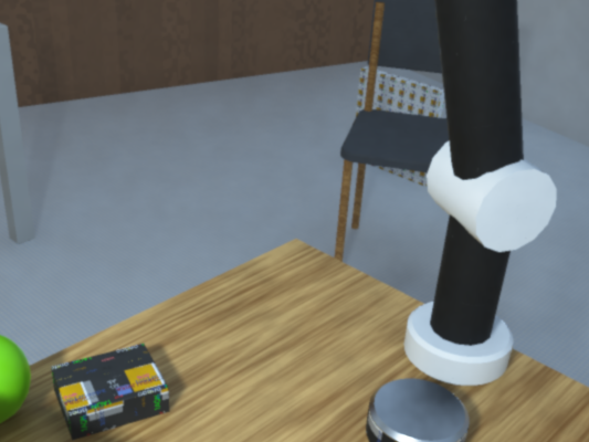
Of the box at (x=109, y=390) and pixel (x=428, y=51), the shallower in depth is the box at (x=109, y=390).
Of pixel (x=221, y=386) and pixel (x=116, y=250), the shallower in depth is pixel (x=221, y=386).
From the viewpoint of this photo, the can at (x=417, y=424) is 62 centimetres away.
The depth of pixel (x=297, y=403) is 68 centimetres.
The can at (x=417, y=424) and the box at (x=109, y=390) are 26 centimetres apart.
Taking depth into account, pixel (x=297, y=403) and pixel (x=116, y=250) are 196 centimetres apart.
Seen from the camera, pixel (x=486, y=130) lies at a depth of 61 centimetres.
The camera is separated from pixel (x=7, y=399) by 60 centimetres.
